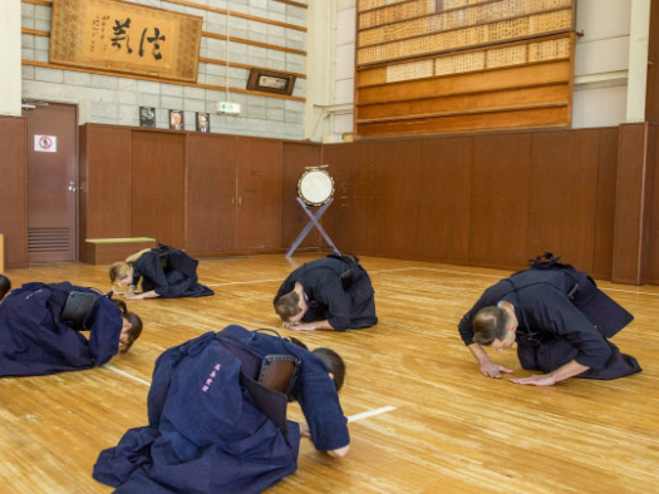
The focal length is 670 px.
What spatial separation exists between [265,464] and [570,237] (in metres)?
6.63

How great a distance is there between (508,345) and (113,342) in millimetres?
1901

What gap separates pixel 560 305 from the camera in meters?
3.06

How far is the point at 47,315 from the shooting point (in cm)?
324

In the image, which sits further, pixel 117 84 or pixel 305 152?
pixel 305 152

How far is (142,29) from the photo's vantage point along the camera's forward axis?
8.71 metres

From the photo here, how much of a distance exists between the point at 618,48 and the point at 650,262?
2.40 meters

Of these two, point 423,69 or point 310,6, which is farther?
point 310,6

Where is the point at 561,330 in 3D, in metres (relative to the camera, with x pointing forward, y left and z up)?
(3.05, -1.03, -0.37)

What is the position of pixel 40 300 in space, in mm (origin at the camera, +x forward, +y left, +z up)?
(3237, 1426, -264)

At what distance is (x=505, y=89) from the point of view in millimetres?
8289

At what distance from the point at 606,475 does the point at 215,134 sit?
797 centimetres

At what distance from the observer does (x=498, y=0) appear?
817cm

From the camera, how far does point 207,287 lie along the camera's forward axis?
6217 millimetres

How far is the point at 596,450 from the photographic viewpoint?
2509 millimetres

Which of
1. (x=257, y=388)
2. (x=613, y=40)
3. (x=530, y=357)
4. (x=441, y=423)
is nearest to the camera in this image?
(x=257, y=388)

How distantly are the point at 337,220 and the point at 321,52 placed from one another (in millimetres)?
2712

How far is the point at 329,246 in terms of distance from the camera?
35.2ft

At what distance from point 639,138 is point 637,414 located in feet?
15.8

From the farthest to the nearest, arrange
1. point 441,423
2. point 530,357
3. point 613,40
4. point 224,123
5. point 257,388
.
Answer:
point 224,123, point 613,40, point 530,357, point 441,423, point 257,388

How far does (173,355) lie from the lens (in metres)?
2.07

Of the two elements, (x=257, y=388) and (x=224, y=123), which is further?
(x=224, y=123)

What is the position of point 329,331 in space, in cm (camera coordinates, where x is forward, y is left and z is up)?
(453, 0, -57)
